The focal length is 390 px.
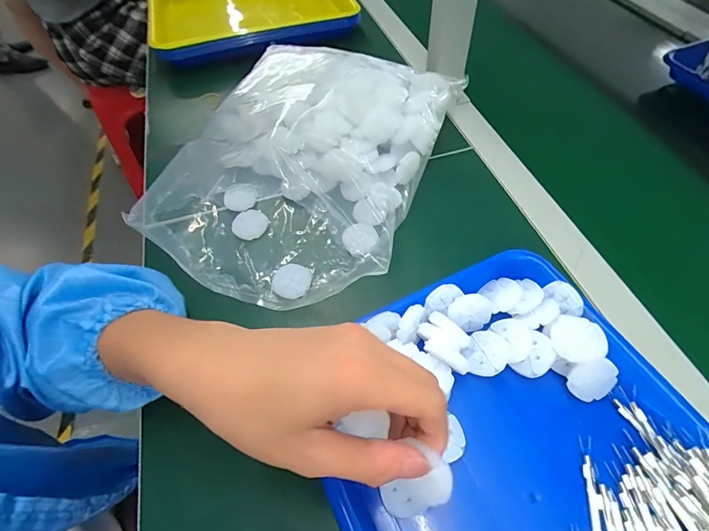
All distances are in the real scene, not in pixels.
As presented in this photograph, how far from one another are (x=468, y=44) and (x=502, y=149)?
175 mm

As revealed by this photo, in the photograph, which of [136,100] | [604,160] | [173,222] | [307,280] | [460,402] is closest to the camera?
[460,402]

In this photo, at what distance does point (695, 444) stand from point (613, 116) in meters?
0.529

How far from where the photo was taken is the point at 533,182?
659 mm

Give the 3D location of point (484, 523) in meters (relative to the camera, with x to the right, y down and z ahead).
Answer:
(0.086, 0.171, 0.258)

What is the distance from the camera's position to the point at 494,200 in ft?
1.609

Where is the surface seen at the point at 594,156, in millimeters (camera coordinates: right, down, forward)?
(405, -184, 655)

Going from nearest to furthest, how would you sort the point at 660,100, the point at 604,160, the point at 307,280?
the point at 307,280, the point at 660,100, the point at 604,160

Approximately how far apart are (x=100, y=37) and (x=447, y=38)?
104.4 cm

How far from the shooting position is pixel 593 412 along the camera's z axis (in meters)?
0.285

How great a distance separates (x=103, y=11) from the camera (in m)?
1.047

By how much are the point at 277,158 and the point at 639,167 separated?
60.5 cm

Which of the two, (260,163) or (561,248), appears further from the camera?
(561,248)

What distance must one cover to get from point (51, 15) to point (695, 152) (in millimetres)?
1431

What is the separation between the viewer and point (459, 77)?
52.4 centimetres

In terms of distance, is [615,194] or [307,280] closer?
[307,280]

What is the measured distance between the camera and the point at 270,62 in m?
0.471

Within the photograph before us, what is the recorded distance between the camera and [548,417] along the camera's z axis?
0.284 m

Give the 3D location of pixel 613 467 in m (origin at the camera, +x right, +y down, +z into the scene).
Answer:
(0.177, 0.138, 0.265)

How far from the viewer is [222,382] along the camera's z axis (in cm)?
19.5

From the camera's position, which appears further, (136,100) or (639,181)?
(136,100)

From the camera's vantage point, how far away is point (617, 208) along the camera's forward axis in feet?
2.302

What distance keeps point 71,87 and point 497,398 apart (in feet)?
6.540
